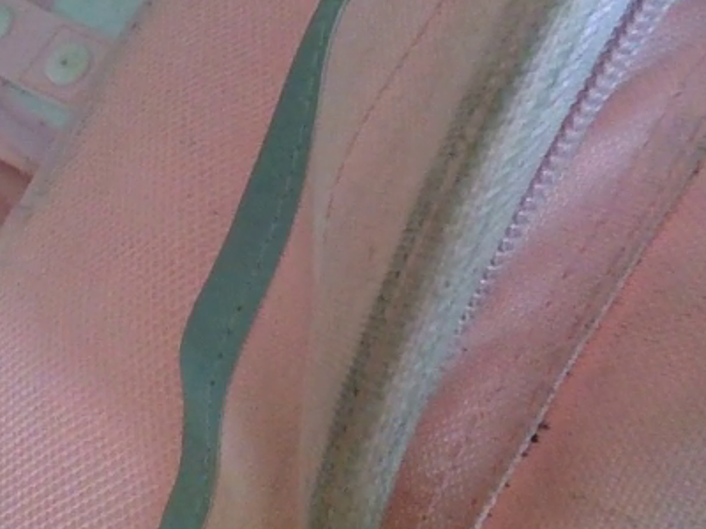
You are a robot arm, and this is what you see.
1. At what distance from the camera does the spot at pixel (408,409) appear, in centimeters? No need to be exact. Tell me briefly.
From the viewpoint of this photo, the spot at pixel (408,409) is 7 cm away.
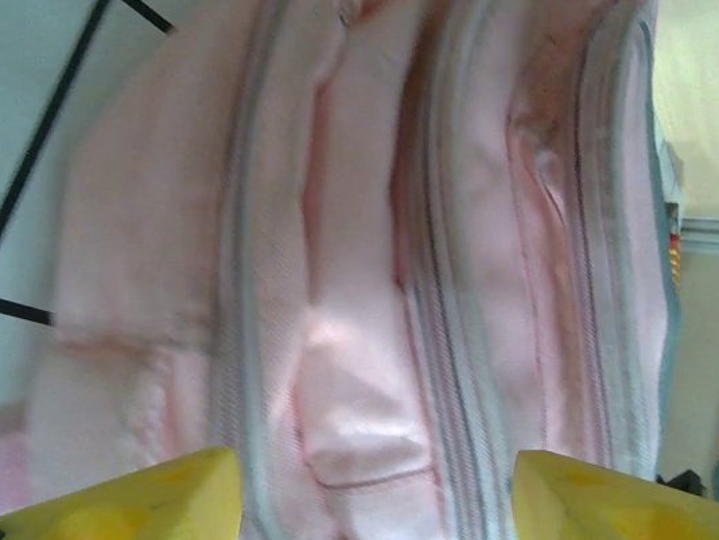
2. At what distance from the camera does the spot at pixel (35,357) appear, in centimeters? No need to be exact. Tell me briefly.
From the viewpoint of this photo, the spot at pixel (35,357) is 16 cm away.
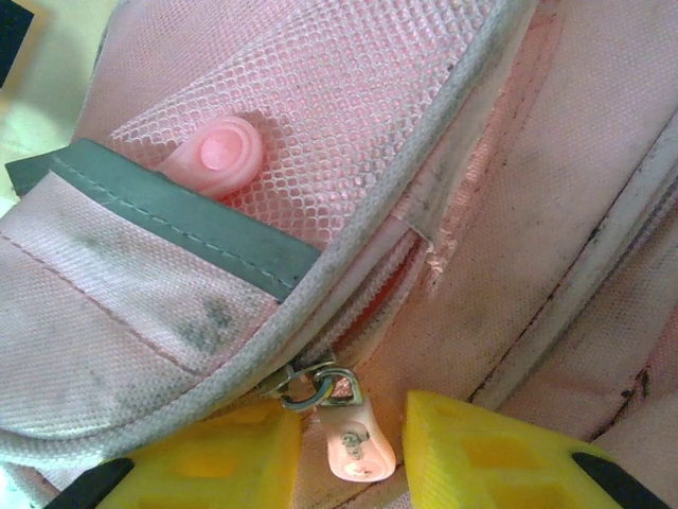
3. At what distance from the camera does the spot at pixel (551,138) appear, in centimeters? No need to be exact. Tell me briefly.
From the viewpoint of this photo, the spot at pixel (551,138) is 10 cm away.
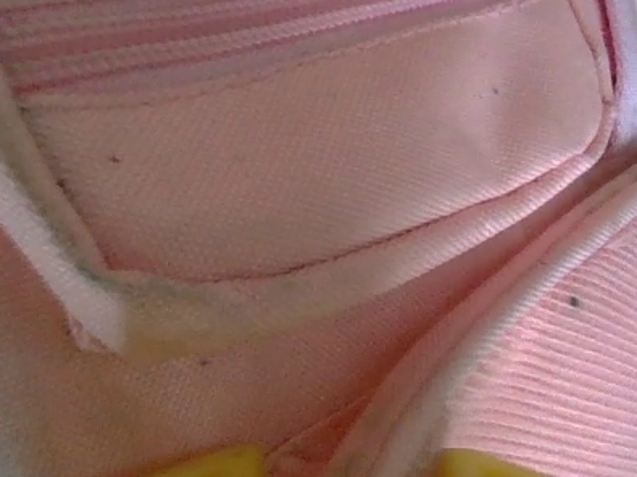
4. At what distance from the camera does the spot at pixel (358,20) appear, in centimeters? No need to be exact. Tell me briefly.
From the viewpoint of this photo, the spot at pixel (358,20) is 10 cm away.
